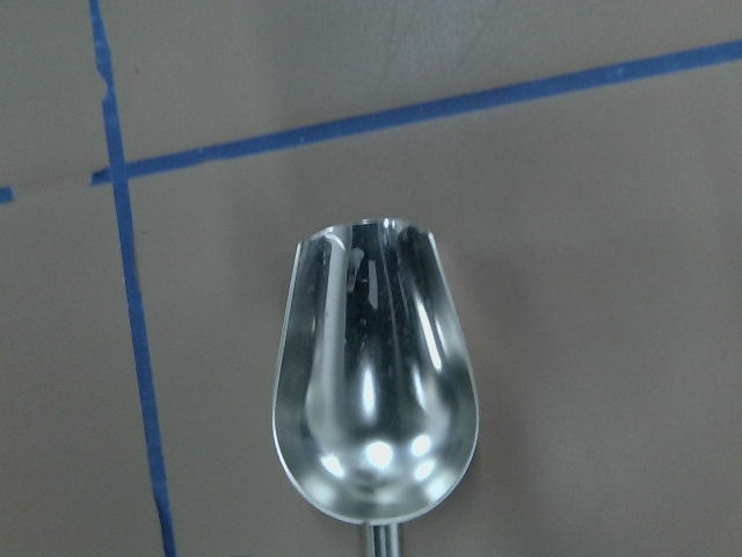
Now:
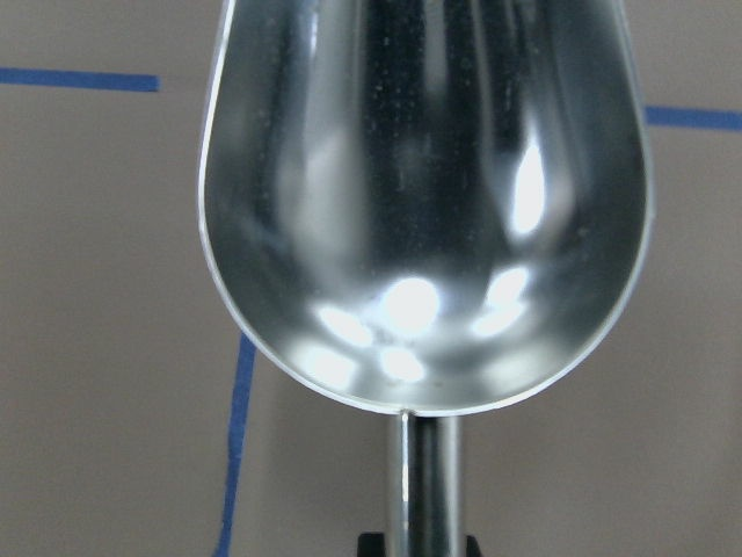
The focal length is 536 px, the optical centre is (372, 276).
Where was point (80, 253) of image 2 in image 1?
out of view
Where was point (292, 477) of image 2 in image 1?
[220, 518]
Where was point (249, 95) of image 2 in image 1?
moved
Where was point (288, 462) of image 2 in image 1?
[212, 505]
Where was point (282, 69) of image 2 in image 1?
moved
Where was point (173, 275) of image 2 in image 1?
[69, 363]
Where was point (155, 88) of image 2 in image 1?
[8, 197]
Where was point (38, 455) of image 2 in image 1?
out of view
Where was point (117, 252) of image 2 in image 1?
[16, 355]
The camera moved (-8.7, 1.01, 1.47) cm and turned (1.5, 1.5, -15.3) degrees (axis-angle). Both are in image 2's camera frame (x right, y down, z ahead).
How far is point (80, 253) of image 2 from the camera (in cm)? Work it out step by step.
In image 1: out of view, so can't triangulate
Depth by eye ≈ 30.7 cm
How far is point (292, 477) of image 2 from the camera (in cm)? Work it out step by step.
In image 1: (220, 518)
Lens distortion: small
Without the rotation = (220, 518) rotated by (-1.5, -1.5, 15.3) degrees = (141, 485)
Shift in x = 141 − 292 = -151 px
Pixels from centre = 141 − 372 = -231 px
Depth = (focal length × move right − pixels from centre × move ahead) ÷ shift = (536 × (-8.7) − (-231) × 1.47) ÷ (-151) = (-4663.2 − (-339.57)) ÷ (-151) = -4323.63 ÷ (-151) = 28.6 cm
